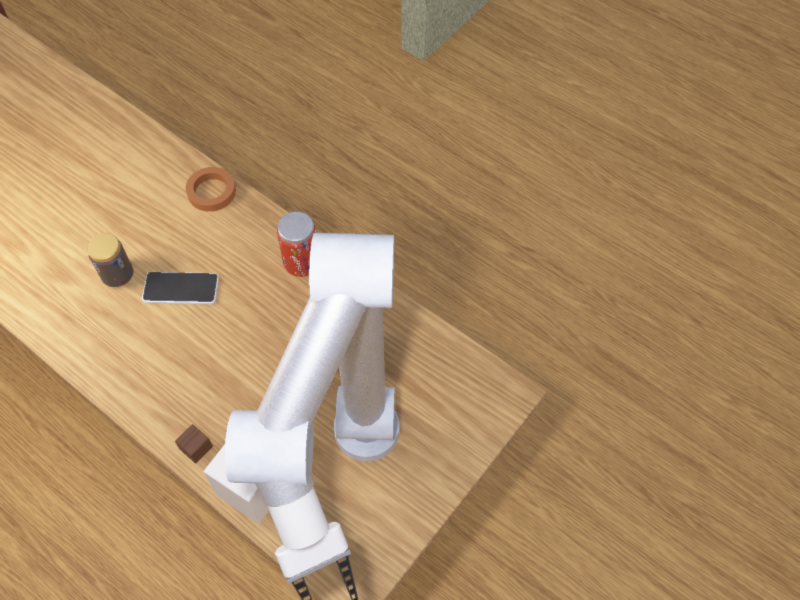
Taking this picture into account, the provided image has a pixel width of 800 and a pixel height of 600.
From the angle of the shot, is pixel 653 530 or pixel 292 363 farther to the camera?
pixel 653 530

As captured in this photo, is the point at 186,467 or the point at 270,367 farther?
the point at 270,367

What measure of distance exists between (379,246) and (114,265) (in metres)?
0.907

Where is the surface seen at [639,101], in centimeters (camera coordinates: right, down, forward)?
(86.4, -71.6, 317.8)

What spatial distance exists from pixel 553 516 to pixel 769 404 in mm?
742

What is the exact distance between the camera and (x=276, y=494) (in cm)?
118.7

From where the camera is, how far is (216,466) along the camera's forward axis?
1.571 metres

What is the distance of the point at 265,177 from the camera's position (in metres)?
2.994

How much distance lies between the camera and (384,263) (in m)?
1.136

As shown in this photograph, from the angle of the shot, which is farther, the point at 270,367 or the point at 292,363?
the point at 270,367

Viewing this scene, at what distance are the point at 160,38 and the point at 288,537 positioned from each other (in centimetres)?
260.0

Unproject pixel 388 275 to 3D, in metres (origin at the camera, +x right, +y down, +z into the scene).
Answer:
(-0.015, -0.032, 1.135)

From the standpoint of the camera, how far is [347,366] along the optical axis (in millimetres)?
1393

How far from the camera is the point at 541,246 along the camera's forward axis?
2.859m

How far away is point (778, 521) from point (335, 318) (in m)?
1.779

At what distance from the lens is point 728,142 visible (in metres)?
3.084

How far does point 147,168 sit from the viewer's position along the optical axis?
2085mm
